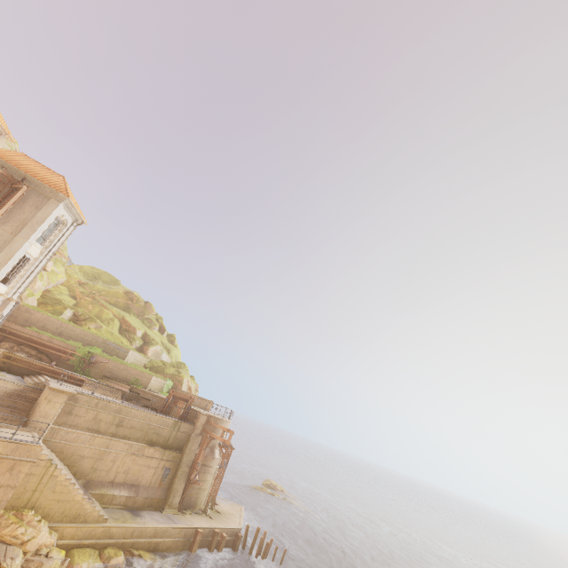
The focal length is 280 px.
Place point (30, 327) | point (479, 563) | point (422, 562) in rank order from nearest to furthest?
point (30, 327)
point (422, 562)
point (479, 563)

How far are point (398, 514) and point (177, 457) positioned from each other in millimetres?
86163

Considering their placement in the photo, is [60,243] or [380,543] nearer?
[60,243]

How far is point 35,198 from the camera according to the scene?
21.9 metres

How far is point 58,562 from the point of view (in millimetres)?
14375

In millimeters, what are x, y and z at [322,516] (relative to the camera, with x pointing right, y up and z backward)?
(6398, -38606, -47062)

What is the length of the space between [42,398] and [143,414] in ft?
21.5

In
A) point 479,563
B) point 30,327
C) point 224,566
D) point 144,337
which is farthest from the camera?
point 479,563

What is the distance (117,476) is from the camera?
19.7m

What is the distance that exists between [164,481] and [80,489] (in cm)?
706

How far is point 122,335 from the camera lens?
115ft

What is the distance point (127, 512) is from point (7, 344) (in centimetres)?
1556

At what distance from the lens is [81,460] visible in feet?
59.9

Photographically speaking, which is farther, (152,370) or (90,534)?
(152,370)

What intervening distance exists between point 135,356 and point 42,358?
8.31 meters

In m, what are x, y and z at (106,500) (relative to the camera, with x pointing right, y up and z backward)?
(-11.76, -14.28, -18.77)

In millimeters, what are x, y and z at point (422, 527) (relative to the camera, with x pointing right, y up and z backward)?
(35396, -62084, -72375)

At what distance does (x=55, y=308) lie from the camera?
28625 mm

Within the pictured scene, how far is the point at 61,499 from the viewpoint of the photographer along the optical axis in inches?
606

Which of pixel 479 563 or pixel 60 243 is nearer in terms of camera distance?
pixel 60 243

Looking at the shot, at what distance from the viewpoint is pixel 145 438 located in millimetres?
21359

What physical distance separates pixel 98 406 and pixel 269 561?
68.8 ft

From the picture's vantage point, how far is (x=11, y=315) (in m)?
23.5
